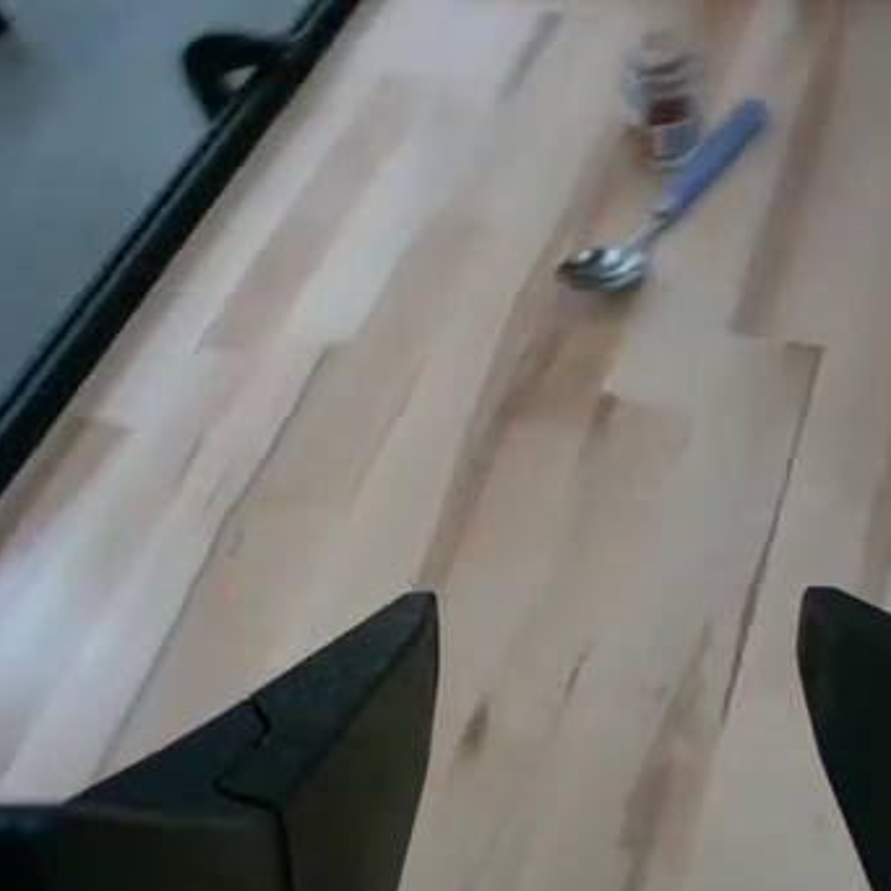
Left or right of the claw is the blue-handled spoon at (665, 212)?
right
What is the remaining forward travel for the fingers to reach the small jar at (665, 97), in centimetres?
35.4 centimetres
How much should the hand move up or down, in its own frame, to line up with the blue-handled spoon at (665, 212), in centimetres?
3.6 centimetres up
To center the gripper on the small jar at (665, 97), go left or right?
right
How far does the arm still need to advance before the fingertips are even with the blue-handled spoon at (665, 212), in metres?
0.346 metres
